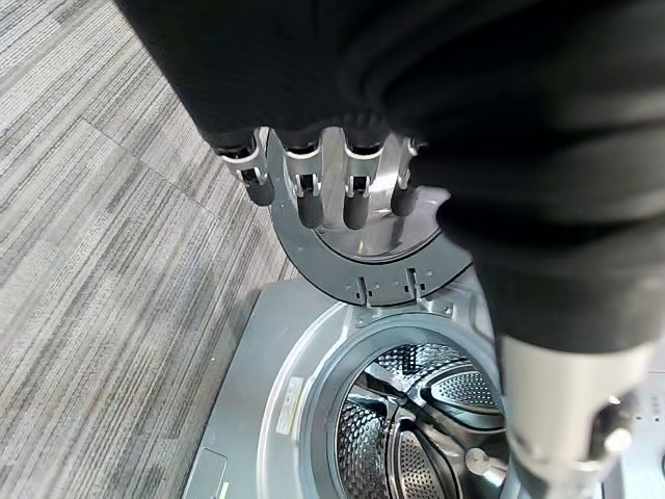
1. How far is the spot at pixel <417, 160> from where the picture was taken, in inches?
I'd estimate 2.8 in.
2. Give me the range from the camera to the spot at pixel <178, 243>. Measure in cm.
Close to 67.3 cm.
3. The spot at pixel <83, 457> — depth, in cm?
I'd say 51.4 cm.
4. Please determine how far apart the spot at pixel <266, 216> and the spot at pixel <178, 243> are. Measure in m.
My estimate is 0.259 m.
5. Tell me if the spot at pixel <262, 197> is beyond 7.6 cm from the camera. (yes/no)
yes
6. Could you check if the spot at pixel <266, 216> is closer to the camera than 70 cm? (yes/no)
no
